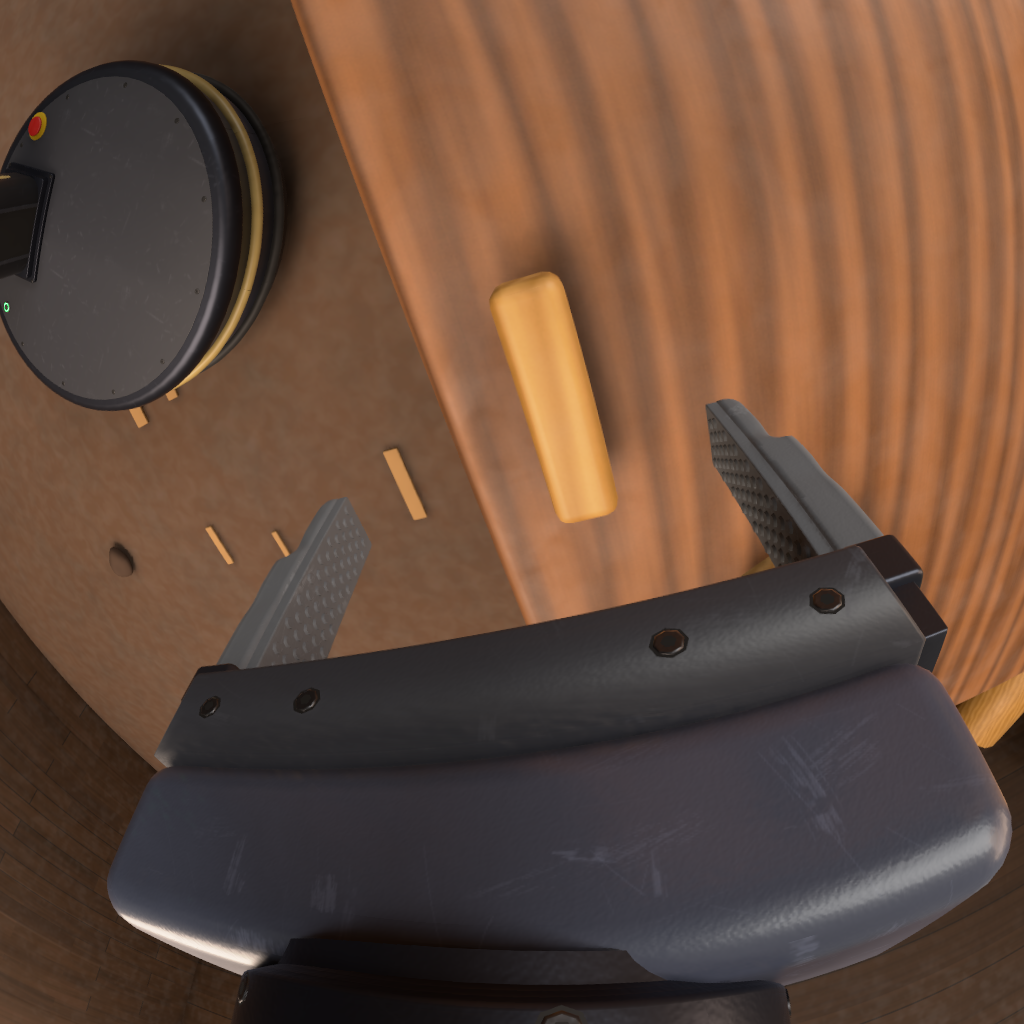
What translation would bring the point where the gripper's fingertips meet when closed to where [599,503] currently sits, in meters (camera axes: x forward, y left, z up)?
(0.116, -0.041, -0.006)

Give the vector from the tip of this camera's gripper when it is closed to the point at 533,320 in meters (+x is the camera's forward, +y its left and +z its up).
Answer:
(0.067, -0.005, 0.075)

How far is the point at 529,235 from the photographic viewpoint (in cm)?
24.1

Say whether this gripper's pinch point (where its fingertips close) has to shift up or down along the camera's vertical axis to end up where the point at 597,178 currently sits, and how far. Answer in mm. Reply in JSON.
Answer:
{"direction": "up", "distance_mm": 156}

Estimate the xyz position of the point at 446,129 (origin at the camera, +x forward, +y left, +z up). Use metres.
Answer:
(0.212, 0.032, 0.189)

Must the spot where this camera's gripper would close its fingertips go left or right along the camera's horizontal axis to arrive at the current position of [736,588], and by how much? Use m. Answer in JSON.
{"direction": "right", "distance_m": 0.025}

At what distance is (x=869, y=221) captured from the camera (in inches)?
8.57

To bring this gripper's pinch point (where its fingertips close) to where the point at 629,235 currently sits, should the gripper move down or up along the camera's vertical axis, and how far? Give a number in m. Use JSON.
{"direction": "up", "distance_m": 0.131}

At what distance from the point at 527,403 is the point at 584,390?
0.03 meters

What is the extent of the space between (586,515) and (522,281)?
12.4 cm

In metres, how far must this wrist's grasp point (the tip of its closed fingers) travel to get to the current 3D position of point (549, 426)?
0.10

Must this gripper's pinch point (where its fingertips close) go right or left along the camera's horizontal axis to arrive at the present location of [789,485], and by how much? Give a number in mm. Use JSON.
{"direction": "right", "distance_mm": 52}

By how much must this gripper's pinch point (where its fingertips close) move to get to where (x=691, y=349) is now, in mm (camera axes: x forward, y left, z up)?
(113, -94, 79)

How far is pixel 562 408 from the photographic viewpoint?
24.4 centimetres

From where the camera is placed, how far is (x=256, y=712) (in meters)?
0.07

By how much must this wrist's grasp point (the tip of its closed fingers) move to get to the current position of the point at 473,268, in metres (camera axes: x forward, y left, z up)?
(0.096, 0.024, 0.115)

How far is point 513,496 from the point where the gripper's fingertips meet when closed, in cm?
16.8

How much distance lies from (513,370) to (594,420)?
0.151 feet

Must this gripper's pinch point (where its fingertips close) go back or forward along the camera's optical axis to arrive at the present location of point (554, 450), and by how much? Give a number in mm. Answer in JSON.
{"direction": "forward", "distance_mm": 101}

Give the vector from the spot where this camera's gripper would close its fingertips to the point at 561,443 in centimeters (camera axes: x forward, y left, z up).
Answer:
(9.8, -2.0, 2.3)
